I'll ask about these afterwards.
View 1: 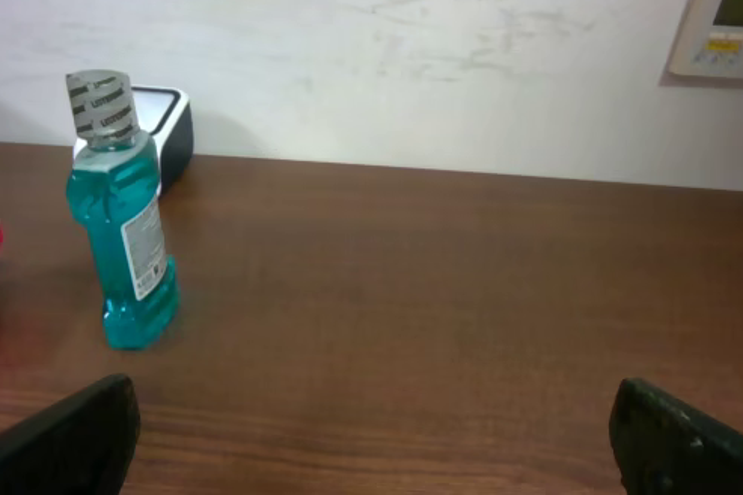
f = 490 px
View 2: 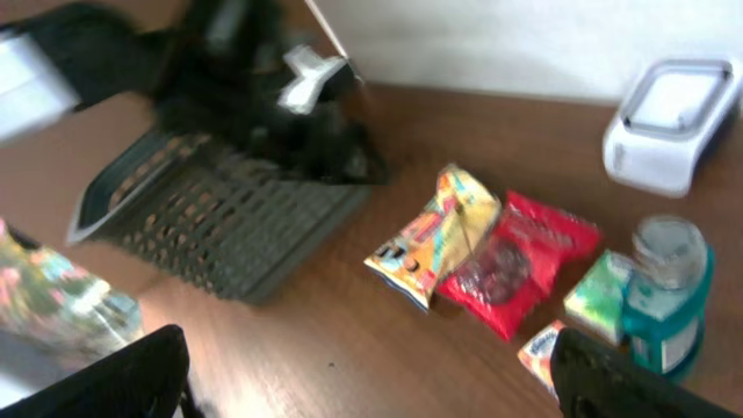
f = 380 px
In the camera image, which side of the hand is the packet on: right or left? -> right
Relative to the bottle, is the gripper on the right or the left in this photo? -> left
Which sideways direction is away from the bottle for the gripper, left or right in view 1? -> right
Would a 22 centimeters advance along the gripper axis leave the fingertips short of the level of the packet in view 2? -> yes
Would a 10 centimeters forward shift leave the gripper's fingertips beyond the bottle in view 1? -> no
